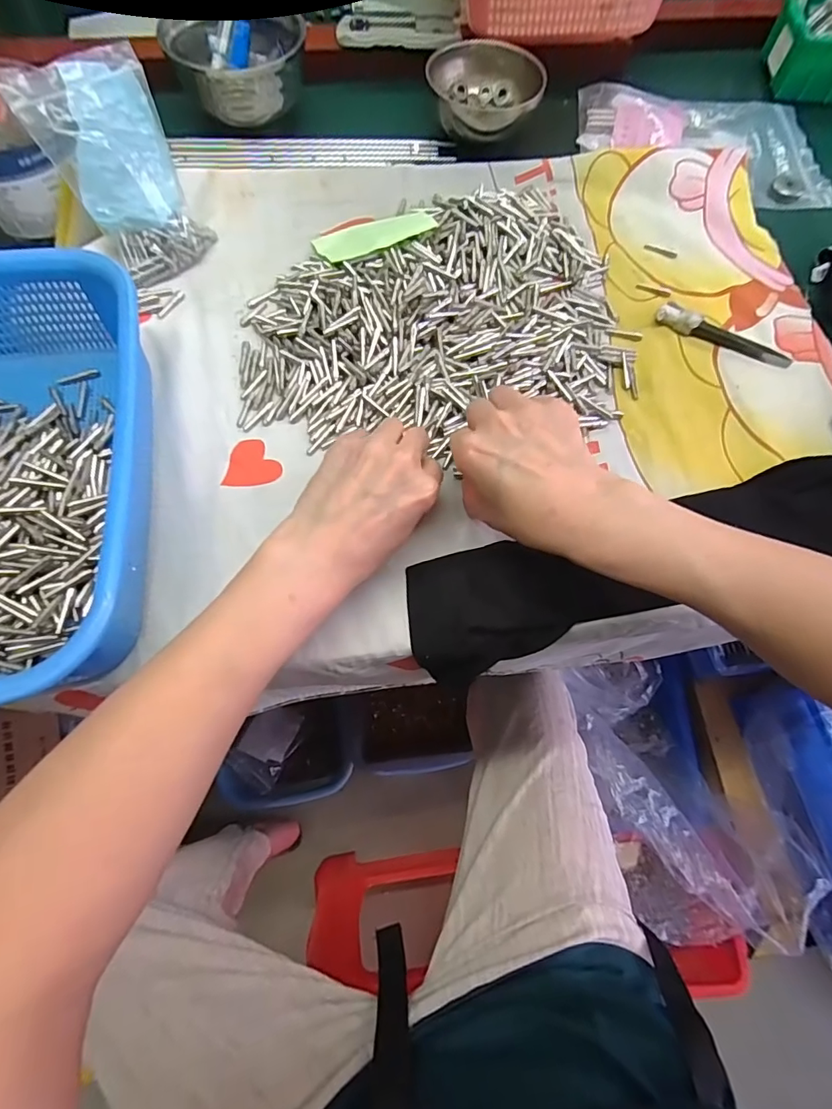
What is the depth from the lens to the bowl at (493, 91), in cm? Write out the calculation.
Edge pixels: (426, 79), (547, 79)
Actual size across the view ≈ 11.5 cm
Size in the image = 547 - 426 = 121 px
Focal length ≈ 490 px
Depth = focal length × actual size / size in the image = 490 × 11.5 / 121 = 46.6 cm
